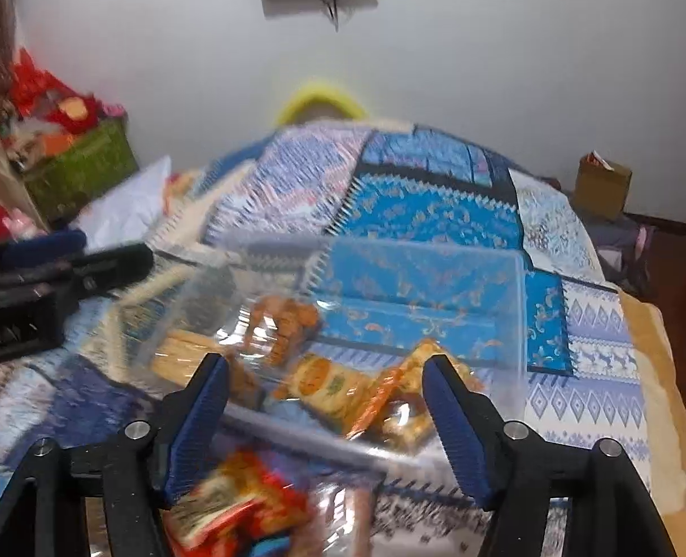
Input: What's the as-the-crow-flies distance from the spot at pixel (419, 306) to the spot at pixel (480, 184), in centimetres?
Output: ~24.1 centimetres
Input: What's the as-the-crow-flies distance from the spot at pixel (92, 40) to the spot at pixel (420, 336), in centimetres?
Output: ~183.8 centimetres
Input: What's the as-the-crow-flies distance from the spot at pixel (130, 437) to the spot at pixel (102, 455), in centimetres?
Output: ~0.9 centimetres
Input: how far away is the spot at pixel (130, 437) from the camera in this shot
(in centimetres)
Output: Estimated at 6.5 centimetres.
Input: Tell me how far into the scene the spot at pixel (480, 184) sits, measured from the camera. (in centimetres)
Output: Roughly 44.2 centimetres from the viewpoint.
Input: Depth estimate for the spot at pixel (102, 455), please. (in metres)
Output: I'd say 0.058 metres.
